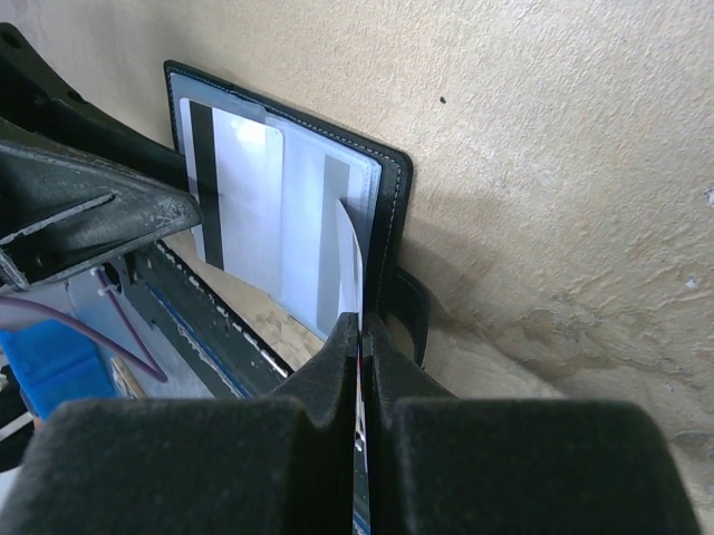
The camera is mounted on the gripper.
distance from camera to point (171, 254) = 33.4 centimetres
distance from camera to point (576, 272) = 11.5 centimetres
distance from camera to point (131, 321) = 49.6 centimetres
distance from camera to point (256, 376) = 29.6 centimetres
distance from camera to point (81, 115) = 19.7 centimetres
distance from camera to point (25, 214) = 17.8 centimetres
